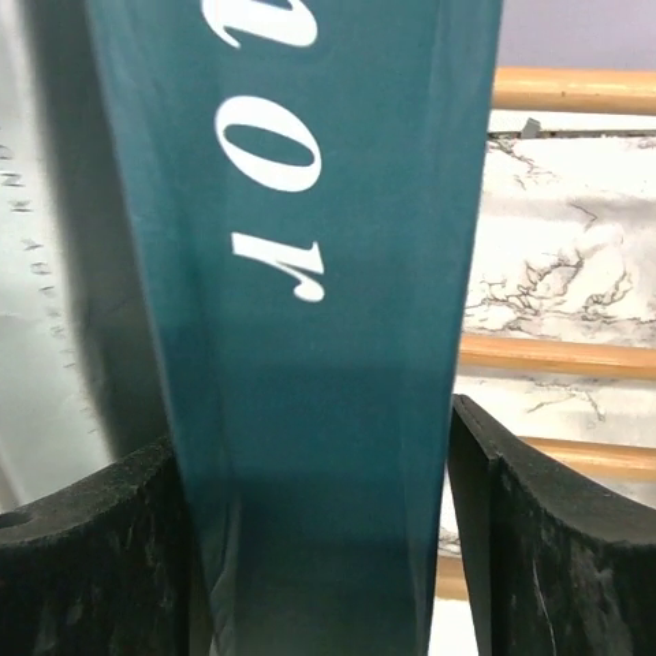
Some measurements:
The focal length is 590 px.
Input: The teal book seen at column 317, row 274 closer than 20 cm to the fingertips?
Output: Yep
